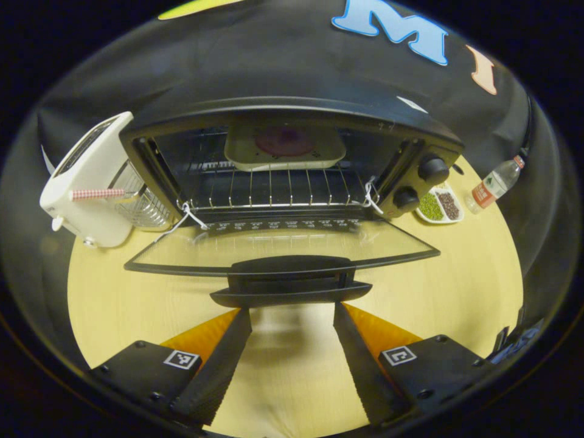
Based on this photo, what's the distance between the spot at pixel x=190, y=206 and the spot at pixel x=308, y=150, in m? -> 0.177 meters.
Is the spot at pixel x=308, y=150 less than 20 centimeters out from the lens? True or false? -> False.
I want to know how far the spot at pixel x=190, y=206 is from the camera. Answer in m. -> 0.208 meters.
